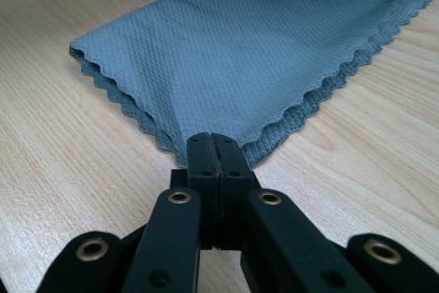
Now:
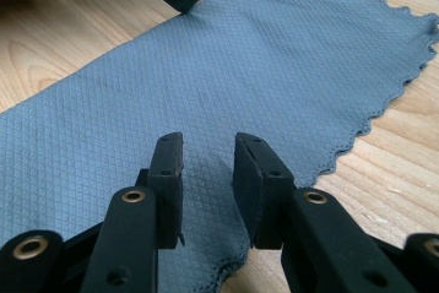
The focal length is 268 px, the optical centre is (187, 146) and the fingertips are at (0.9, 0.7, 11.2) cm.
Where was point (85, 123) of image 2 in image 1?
[182, 30]
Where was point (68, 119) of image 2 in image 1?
[170, 25]
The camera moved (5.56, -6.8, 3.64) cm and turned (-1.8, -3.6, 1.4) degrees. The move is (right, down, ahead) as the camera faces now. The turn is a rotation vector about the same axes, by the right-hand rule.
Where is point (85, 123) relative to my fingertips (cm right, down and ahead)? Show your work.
Match in image 1: (182, 30)
Lens distortion: small
With the camera's turn undone = (182, 30) rotated by (1.8, 3.6, -1.4) degrees = (196, 20)
Shift in x = 196 − 85 = 111 px
Pixels from centre = 196 − 187 = 9 px
Depth = (focal length × move right − pixels from centre × move ahead) / shift = (268 × 5.56 − 9 × 3.64) / 111 = (1490.08 − 32.76) / 111 = 1457.32 / 111 = 13.1 cm
Right of the camera = (x − centre x) × depth / focal length = (85 − 187) × 13.1 / 268 = -5.0 cm
Down from the camera = (y − centre y) × depth / focal length = (123 − 146) × 13.1 / 268 = -1.1 cm
From the fingertips = (right, down, depth) − fingertips = (-5.0, -1.1, 13.1) − (0.9, 0.7, 11.2) = (-5.9, -1.8, 1.9) cm
Between the fingers? no
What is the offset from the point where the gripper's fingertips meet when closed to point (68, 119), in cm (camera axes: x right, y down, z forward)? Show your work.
Match in image 1: (170, 25)
Lens distortion: small
With the camera's turn undone = (170, 25) rotated by (1.8, 3.6, -1.4) degrees = (184, 15)
Shift in x = 184 − 68 = 116 px
Pixels from centre = 184 − 187 = -3 px
Depth = (focal length × move right − pixels from centre × move ahead) / shift = (268 × 5.56 − (-3) × 3.64) / 116 = (1490.08 − (-10.92)) / 116 = 1501 / 116 = 12.9 cm
Right of the camera = (x − centre x) × depth / focal length = (68 − 187) × 12.9 / 268 = -5.7 cm
Down from the camera = (y − centre y) × depth / focal length = (119 − 146) × 12.9 / 268 = -1.3 cm
From the fingertips = (right, down, depth) − fingertips = (-5.7, -1.3, 12.9) − (0.9, 0.7, 11.2) = (-6.6, -2.0, 1.7) cm
Between the fingers? no
